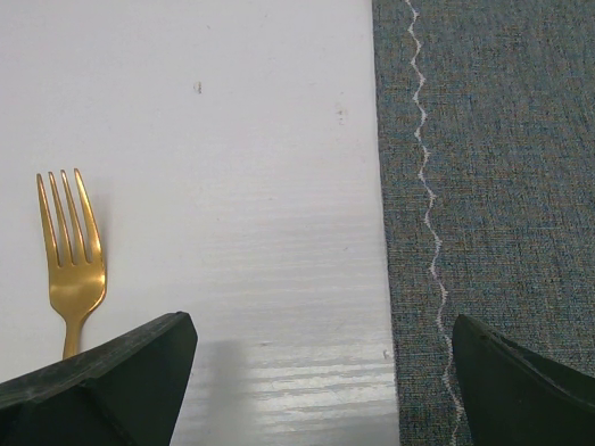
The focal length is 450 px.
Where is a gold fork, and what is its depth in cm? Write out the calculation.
Position in the image: (77, 277)
Edges: (48, 266), (103, 260)
Apparent size = √((103 − 48)² + (266 − 260)²) = 55 px
True size ≈ 2.5 cm
Depth = focal length × true size ÷ apparent size = 450 × 2.5 ÷ 55 = 20.5 cm
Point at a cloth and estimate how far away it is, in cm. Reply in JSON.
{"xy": [536, 120], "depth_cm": 21.7}
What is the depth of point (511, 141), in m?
0.213
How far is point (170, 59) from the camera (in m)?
0.241
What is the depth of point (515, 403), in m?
0.098
